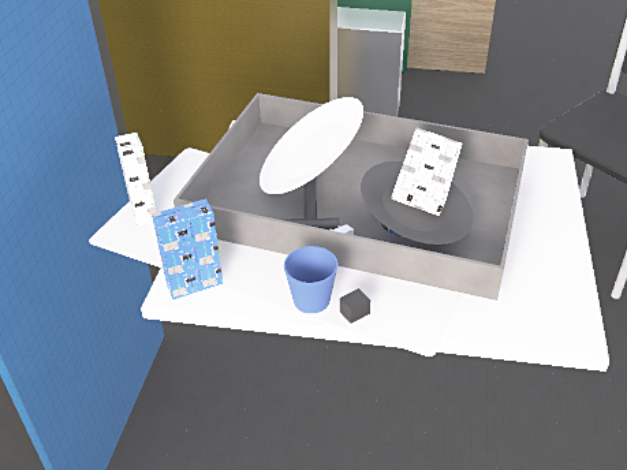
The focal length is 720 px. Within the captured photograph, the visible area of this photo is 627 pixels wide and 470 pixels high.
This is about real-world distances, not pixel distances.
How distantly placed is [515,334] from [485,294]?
0.290ft

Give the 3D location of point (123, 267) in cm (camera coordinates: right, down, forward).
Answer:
(-48.8, 8.2, 188.6)

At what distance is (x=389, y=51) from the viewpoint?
287.9 centimetres

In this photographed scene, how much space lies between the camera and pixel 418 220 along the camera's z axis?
4.299 feet

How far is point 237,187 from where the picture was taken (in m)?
1.461

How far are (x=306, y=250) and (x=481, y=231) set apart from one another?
360 mm

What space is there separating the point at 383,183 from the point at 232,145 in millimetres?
354

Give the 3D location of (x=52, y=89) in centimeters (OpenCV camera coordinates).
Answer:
(-51.5, -28.8, 144.1)

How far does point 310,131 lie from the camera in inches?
59.39

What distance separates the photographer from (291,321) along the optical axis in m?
1.195

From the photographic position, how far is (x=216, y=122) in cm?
281.3

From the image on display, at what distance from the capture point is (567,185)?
4.777ft

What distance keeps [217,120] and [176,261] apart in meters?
1.700

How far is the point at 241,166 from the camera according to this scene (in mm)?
1517

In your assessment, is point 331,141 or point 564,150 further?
point 564,150

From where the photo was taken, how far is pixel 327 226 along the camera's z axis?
1.335m

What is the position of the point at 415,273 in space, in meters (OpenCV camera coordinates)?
(0.178, 0.067, 1.239)

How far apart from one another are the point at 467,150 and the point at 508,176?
10.4cm

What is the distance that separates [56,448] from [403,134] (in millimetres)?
1029
